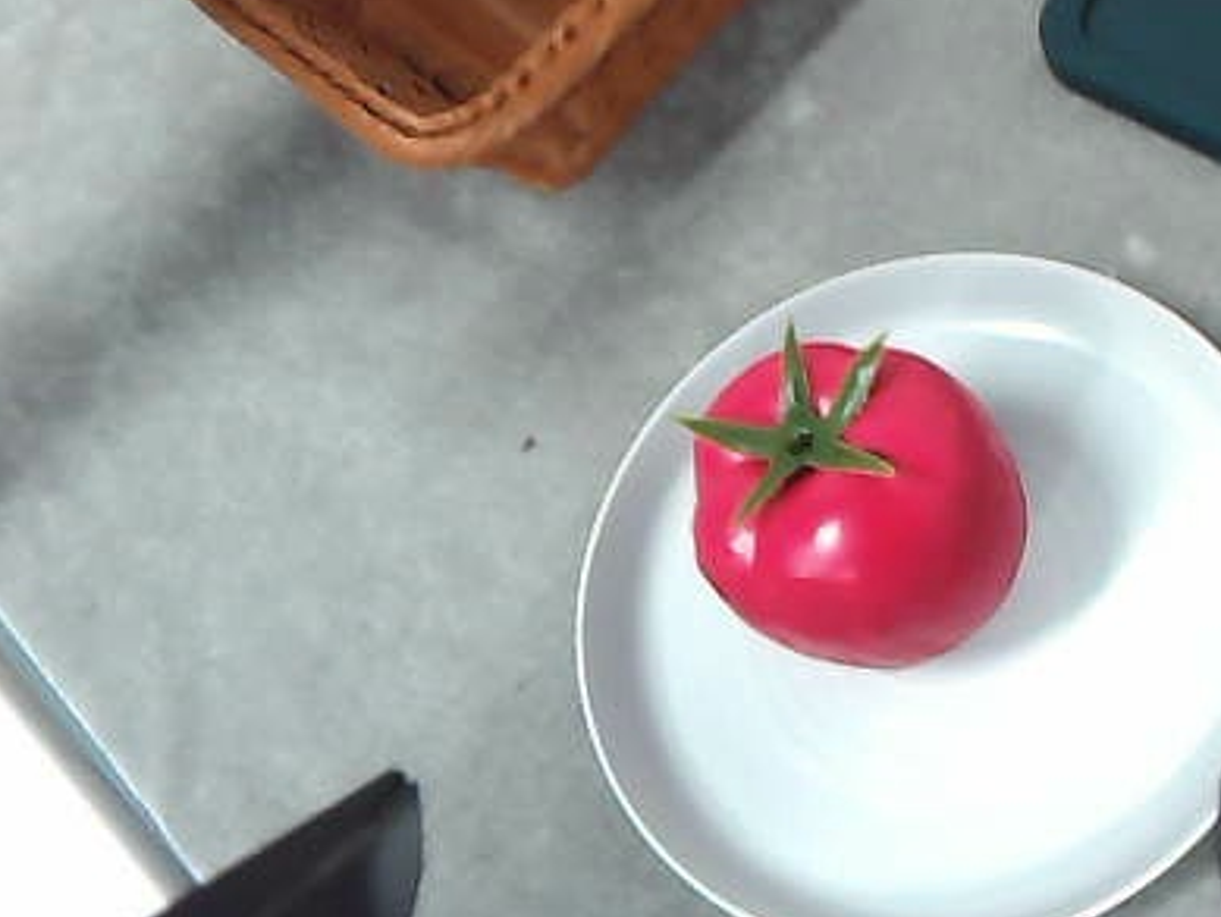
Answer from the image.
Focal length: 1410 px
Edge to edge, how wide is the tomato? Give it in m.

0.083 meters

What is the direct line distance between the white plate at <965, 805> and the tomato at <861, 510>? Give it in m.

0.081 meters

